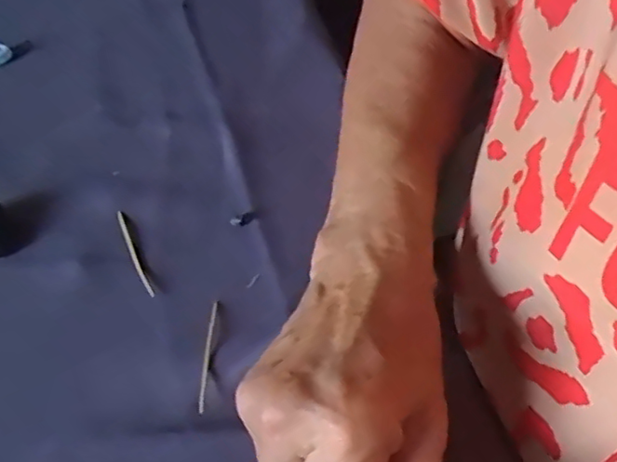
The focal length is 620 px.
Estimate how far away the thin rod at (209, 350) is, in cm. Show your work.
Edges: (215, 300), (199, 414)
Real span ≈ 5.4 cm
Span in pixels = √((215 - 199)² + (414 - 300)²) = 115 px
Depth = focal length · real span / span in pixels = 620 · 5.4 / 115 = 29.1 cm
